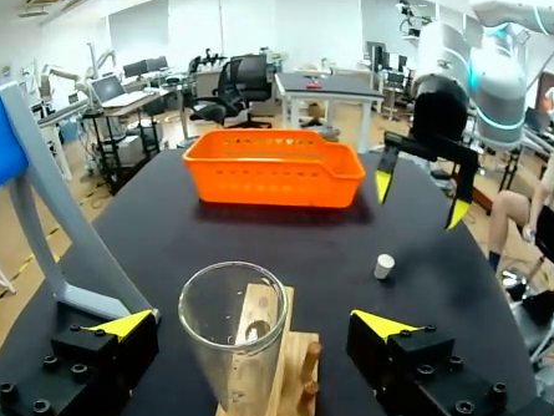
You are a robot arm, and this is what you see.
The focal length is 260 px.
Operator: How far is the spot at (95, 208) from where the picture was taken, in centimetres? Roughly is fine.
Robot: 179 cm.
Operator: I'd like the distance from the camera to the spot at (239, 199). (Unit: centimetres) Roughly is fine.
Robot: 44 cm.
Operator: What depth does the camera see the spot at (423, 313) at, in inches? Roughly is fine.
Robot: 10 in.
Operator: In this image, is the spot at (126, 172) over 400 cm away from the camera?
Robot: Nope.
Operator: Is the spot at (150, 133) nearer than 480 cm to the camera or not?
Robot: Yep.
